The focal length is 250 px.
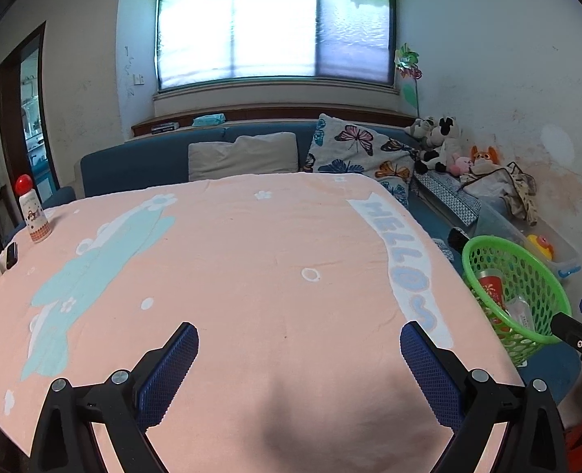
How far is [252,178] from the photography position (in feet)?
2.138

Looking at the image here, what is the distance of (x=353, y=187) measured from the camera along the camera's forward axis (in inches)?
23.83

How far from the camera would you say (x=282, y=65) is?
1.727m

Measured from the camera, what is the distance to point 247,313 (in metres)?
0.284

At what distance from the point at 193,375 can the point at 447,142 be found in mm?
1469

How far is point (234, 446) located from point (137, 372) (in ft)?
0.516

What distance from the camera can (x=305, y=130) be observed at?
129.0 cm

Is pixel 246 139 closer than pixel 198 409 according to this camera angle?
No

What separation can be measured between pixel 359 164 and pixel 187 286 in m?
1.113

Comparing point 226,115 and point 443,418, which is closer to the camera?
point 443,418

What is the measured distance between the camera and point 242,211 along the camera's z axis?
497 mm

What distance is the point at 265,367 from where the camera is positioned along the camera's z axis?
224mm

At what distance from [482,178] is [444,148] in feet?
1.025

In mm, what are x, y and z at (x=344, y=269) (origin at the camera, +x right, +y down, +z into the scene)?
(76, 46, 351)

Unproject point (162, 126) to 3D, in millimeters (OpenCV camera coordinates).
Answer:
(-844, -733, 1382)

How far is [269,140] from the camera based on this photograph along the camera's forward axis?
1.230 metres

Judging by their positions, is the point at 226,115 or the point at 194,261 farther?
the point at 226,115

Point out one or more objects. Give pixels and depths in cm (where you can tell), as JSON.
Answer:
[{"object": "pink blanket", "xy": [237, 262], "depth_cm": 36.3}, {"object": "red-capped bottle", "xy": [33, 213]}, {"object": "blue sofa", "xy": [135, 160], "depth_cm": 124.7}, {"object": "beige cushion", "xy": [243, 154], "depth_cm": 121.6}, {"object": "butterfly pillow", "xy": [359, 152], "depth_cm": 121.7}]
